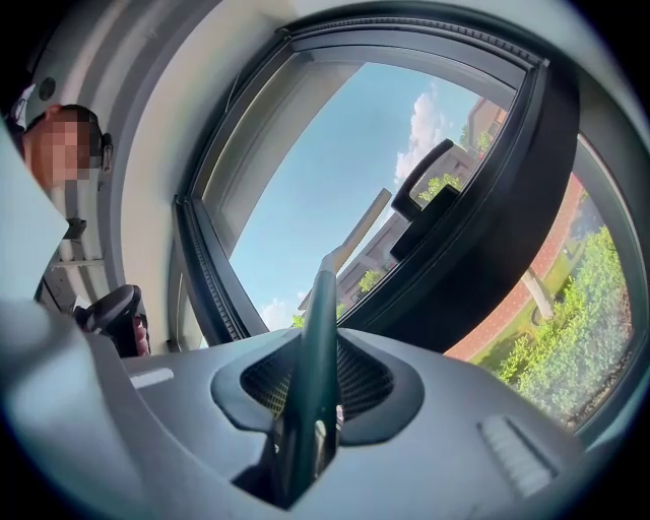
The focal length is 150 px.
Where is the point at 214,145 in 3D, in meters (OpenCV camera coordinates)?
(-0.403, -0.416, 0.422)

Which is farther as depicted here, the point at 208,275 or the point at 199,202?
the point at 199,202

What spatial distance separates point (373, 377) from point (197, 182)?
0.763m

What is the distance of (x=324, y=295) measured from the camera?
0.400 ft

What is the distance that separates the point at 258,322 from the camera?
1.094 feet

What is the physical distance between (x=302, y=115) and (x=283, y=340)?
0.696 meters

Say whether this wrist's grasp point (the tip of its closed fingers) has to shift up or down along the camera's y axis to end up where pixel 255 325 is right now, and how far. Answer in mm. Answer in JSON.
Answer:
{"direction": "down", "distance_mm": 102}

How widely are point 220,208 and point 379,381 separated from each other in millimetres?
781

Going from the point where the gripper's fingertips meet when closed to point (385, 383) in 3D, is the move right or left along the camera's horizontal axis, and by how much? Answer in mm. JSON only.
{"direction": "right", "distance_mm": 35}

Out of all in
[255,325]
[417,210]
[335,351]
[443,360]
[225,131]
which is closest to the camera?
[443,360]

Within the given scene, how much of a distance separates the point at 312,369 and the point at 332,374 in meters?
0.013

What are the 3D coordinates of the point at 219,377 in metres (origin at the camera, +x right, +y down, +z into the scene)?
(-0.041, 0.047, 0.045)

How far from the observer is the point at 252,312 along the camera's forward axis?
0.344 metres

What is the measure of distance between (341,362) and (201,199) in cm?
79.2

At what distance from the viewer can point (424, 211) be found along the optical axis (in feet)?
0.514

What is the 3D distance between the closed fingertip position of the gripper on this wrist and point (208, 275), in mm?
387

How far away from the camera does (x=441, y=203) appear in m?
0.147

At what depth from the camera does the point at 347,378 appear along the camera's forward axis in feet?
0.267

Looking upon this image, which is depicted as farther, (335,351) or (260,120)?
(260,120)

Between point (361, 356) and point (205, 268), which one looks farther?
point (205, 268)

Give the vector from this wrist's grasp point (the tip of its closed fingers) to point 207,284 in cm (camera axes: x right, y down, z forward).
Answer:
(-28.7, 1.4, 22.8)

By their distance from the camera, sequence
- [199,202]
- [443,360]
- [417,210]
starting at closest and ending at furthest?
[443,360]
[417,210]
[199,202]

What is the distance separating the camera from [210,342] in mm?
293

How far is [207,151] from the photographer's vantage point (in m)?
0.420

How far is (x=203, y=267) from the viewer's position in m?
0.360

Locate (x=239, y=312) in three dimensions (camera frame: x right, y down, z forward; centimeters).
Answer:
(-19.8, 12.6, 32.3)

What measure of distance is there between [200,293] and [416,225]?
481 mm
